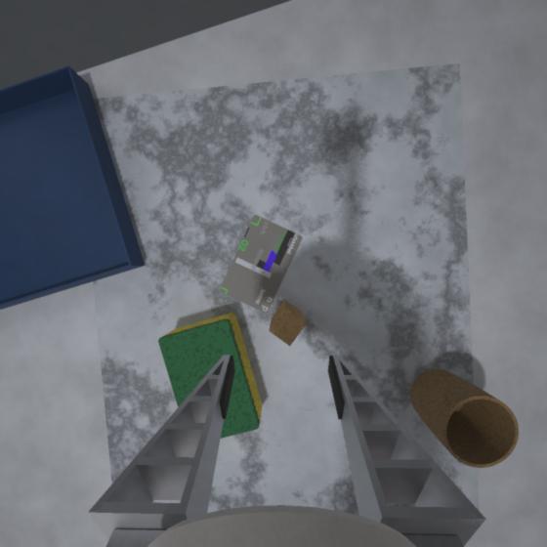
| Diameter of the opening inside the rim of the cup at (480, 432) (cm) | 5.3 cm |
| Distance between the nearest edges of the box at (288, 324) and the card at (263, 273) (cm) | 0.7 cm |
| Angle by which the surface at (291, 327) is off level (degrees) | 0° |
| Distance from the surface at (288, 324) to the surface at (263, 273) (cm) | 6.9 cm |
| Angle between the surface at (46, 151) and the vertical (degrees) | 90° |
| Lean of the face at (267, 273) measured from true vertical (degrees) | 90° |
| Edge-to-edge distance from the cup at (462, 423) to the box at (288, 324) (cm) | 13.0 cm |
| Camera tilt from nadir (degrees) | 3° |
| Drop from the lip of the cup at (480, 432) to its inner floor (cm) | 5.2 cm |
